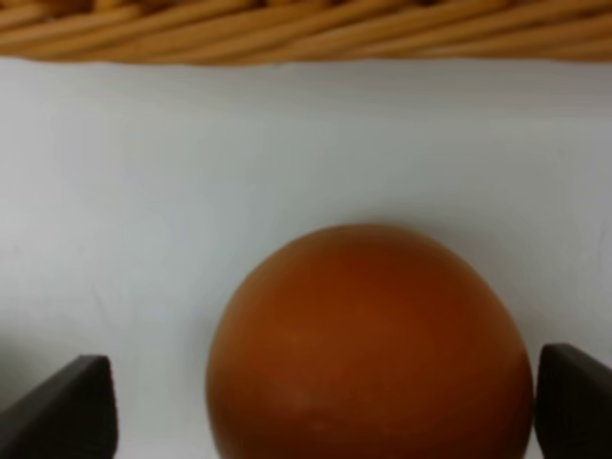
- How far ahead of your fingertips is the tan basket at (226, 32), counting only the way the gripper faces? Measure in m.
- Close to 0.013 metres.
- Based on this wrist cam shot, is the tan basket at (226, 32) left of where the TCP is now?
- Yes.
